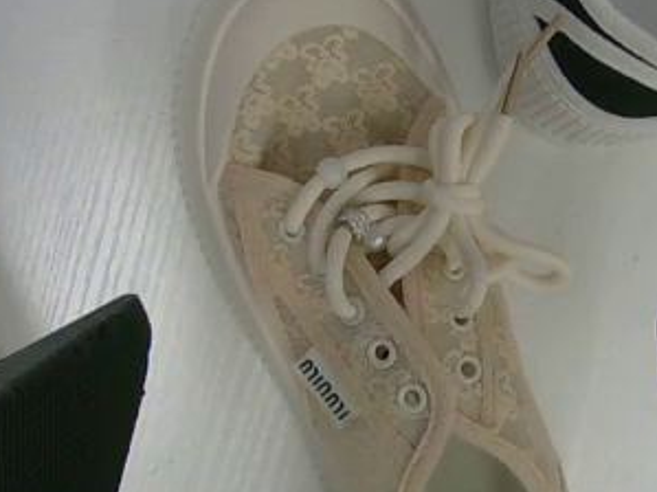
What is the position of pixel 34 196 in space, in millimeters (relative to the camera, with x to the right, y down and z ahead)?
(-102, -18, 310)

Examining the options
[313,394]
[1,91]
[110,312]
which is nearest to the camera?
[110,312]

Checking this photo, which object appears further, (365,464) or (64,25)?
(64,25)

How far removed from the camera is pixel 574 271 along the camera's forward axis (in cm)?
33.3

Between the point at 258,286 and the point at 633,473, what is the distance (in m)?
0.180

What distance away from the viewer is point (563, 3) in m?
0.253

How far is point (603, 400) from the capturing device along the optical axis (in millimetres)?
339

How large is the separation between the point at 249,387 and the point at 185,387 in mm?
23

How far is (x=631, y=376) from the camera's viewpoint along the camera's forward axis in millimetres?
340

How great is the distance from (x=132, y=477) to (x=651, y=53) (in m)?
0.230

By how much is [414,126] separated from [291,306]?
0.069 meters

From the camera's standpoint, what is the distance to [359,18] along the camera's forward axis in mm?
282

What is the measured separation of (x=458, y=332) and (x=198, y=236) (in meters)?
0.106

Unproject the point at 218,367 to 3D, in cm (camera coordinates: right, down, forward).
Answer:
(-3.9, 4.4, 32.2)

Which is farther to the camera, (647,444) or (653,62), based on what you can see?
(647,444)

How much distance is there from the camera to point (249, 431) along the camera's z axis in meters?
0.325

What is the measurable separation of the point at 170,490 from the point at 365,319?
11.6 cm

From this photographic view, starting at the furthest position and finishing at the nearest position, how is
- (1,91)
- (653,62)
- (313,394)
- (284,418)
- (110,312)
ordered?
(284,418) → (1,91) → (313,394) → (653,62) → (110,312)

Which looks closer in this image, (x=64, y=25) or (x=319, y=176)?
(x=319, y=176)

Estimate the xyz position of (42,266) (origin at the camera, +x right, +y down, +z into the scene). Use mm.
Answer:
(-100, 7, 312)

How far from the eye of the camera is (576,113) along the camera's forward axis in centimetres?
28.2

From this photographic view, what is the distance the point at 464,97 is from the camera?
1.057 ft

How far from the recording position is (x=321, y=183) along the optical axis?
262 mm
